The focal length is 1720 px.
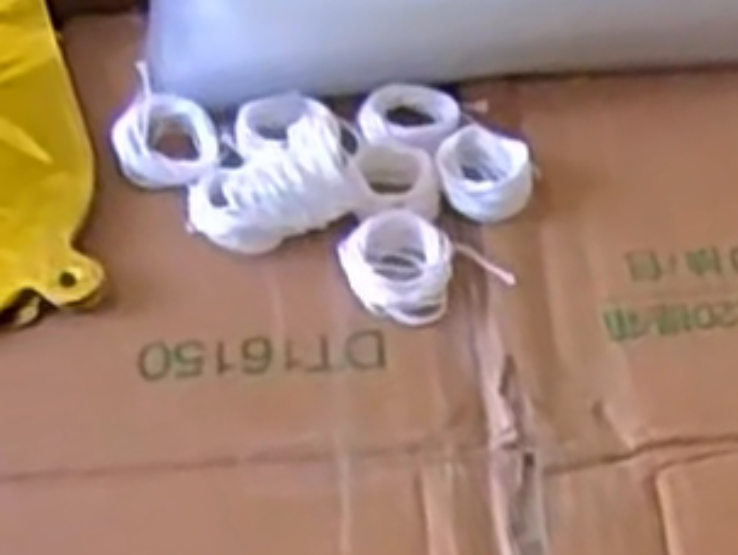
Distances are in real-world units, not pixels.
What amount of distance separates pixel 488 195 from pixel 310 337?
0.067 meters

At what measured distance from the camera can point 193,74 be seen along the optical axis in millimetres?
509

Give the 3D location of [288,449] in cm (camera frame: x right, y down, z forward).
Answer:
(-2.0, 4.3, 44.0)

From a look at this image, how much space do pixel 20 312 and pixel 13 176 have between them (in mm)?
45

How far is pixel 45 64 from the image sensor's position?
526 millimetres

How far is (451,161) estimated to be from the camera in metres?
0.493

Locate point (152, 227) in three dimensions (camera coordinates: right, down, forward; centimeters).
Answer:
(-6.0, -1.4, 48.9)

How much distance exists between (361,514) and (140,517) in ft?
0.177

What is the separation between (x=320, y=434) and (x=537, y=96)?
0.458ft

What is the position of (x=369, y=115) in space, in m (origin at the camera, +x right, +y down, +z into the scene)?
(0.000, -0.047, 0.506)

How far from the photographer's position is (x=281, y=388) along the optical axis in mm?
453

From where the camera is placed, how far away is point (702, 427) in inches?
17.03

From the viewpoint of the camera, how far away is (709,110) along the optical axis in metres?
0.515

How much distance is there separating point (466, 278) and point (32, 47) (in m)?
0.155

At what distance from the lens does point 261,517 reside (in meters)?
0.428

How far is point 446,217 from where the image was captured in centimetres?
48.6

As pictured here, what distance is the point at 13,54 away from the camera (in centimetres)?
52.8
